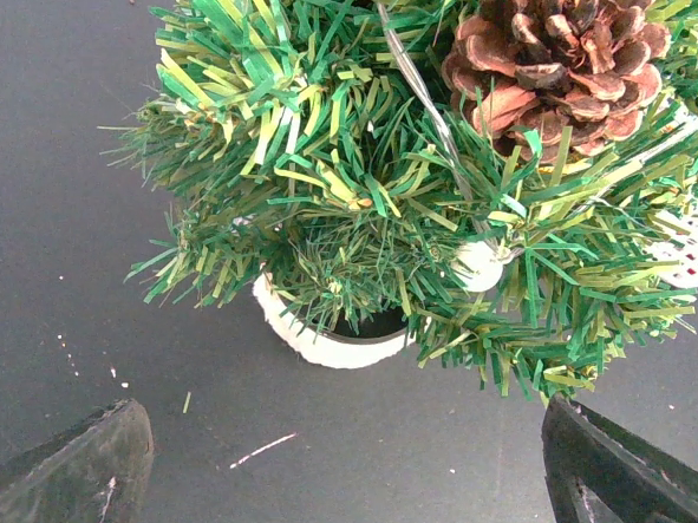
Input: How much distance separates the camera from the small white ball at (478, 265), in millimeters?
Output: Roughly 133 millimeters from the viewpoint.
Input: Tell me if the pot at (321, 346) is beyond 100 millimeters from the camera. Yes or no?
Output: yes
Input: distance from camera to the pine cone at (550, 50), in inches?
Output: Roughly 3.4 inches from the viewpoint.
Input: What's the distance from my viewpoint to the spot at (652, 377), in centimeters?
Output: 33.6 centimeters.
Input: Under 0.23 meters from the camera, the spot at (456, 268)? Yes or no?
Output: yes
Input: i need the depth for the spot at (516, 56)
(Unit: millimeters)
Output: The camera is 92 millimeters from the spot at (516, 56).
